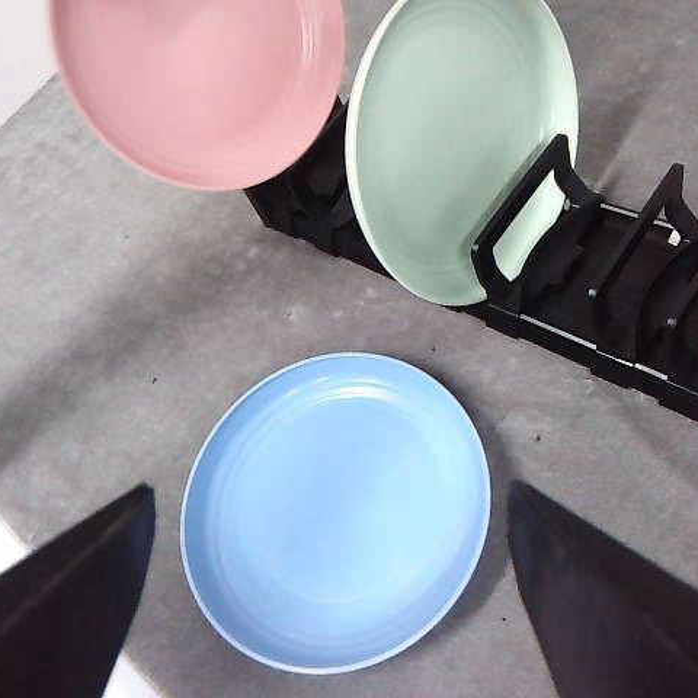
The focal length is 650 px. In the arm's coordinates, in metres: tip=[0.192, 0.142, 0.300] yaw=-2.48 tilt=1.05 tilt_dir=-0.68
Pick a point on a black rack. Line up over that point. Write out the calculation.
Black rack: at (671, 279)
Where the gripper would land: below the image
Offset right in the image ~ 0.130 m
Offset up in the image ~ 0.229 m
Image right, in the arm's axes = (cos(yaw), sin(yaw)) = (cos(-2.48), sin(-2.48)) = (-0.789, -0.614)
Image up, in the arm's axes = (-sin(yaw), cos(yaw)) = (0.614, -0.789)
Move = offset right * image right + offset up * image up = 0.130 * (-0.789, -0.614) + 0.229 * (0.614, -0.789) = (0.038, -0.261) m
Target = tip + move = (0.192, 0.142) + (0.038, -0.261) = (0.230, -0.119) m
Length of the move = sqrt(0.038**2 + (-0.261)**2) = 0.264 m
Lined up before the move (within 0.02 m)? 0.264 >= 0.02, so no
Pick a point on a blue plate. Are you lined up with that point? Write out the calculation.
Blue plate: at (335, 509)
Where the gripper would land: below the image
Offset right in the image ~ -0.095 m
Offset up in the image ~ 0.116 m
Image right, in the arm's axes = (cos(yaw), sin(yaw)) = (cos(-2.48), sin(-2.48)) = (-0.789, -0.614)
Image up, in the arm's axes = (-sin(yaw), cos(yaw)) = (0.614, -0.789)
Move = offset right * image right + offset up * image up = -0.095 * (-0.789, -0.614) + 0.116 * (0.614, -0.789) = (0.146, -0.033) m
Target = tip + move = (0.192, 0.142) + (0.146, -0.033) = (0.338, 0.109) m
Length of the move = sqrt(0.146**2 + (-0.033)**2) = 0.150 m
Lined up (within 0.02 m)? 0.150 >= 0.02, so no
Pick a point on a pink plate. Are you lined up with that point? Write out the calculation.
Pink plate: at (211, 93)
Where the gripper would land: below the image
Offset right in the image ~ -0.120 m
Offset up in the image ~ 0.336 m
Image right, in the arm's axes = (cos(yaw), sin(yaw)) = (cos(-2.48), sin(-2.48)) = (-0.789, -0.614)
Image up, in the arm's axes = (-sin(yaw), cos(yaw)) = (0.614, -0.789)
Move = offset right * image right + offset up * image up = -0.120 * (-0.789, -0.614) + 0.336 * (0.614, -0.789) = (0.301, -0.191) m
Target = tip + move = (0.192, 0.142) + (0.301, -0.191) = (0.493, -0.049) m
Length of the move = sqrt(0.301**2 + (-0.191)**2) = 0.356 m
Lined up (within 0.02 m)? 0.356 >= 0.02, so no
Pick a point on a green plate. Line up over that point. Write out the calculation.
Green plate: at (464, 90)
Where the gripper would land: below the image
Offset right in the image ~ 0.034 m
Offset up in the image ~ 0.327 m
Image right, in the arm's axes = (cos(yaw), sin(yaw)) = (cos(-2.48), sin(-2.48)) = (-0.789, -0.614)
Image up, in the arm's axes = (-sin(yaw), cos(yaw)) = (0.614, -0.789)
Move = offset right * image right + offset up * image up = 0.034 * (-0.789, -0.614) + 0.327 * (0.614, -0.789) = (0.174, -0.279) m
Target = tip + move = (0.192, 0.142) + (0.174, -0.279) = (0.366, -0.137) m
Length of the move = sqrt(0.174**2 + (-0.279)**2) = 0.329 m
Lined up before the move (within 0.02 m)? 0.329 >= 0.02, so no
